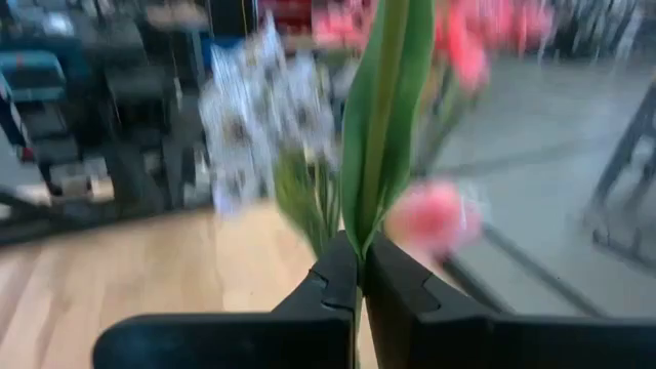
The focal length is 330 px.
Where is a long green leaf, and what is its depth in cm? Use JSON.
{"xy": [378, 154], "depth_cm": 9.0}
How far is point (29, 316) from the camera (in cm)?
40.3
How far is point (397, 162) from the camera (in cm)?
9.0
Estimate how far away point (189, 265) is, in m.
0.481
